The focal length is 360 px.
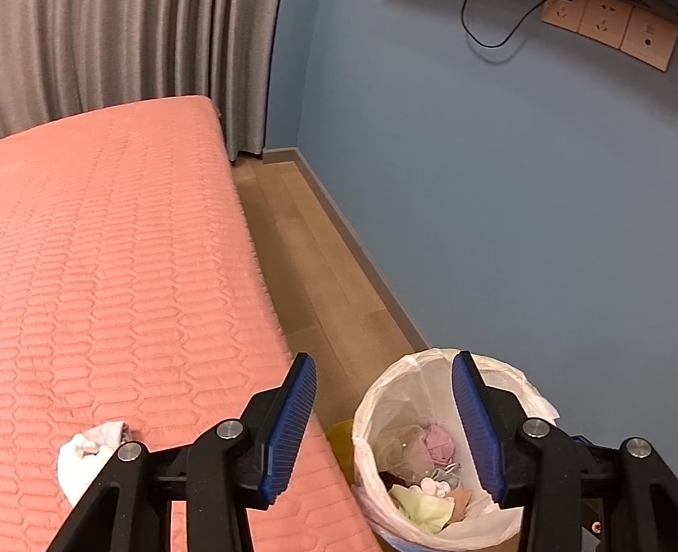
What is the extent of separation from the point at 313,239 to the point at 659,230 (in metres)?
1.12

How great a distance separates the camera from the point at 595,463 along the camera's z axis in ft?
0.20

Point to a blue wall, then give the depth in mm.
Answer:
(580, 213), 485 mm

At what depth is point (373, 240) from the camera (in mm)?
1164

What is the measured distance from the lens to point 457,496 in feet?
1.44

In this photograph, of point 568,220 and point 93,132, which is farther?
point 93,132

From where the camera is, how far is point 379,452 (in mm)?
460

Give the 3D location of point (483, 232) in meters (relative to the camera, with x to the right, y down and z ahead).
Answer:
(0.303, -0.092, 0.709)

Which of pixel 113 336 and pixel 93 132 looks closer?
pixel 113 336

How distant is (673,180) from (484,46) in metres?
0.45

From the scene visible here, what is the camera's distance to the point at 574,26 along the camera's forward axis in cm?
37.3

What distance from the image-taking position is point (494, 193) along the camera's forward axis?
25.80 inches

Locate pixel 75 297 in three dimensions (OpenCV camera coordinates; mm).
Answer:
(-371, 32, 401)

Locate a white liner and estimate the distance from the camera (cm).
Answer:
(435,446), 48.9 cm

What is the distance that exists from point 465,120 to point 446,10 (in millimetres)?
279

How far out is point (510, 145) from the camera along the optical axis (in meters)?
0.59

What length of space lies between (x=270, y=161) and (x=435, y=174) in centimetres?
111.1

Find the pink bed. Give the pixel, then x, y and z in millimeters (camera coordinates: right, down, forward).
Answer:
[75,260], at (-414, -21, 446)

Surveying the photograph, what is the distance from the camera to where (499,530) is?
26.2cm

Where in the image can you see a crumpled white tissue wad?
(86, 449)
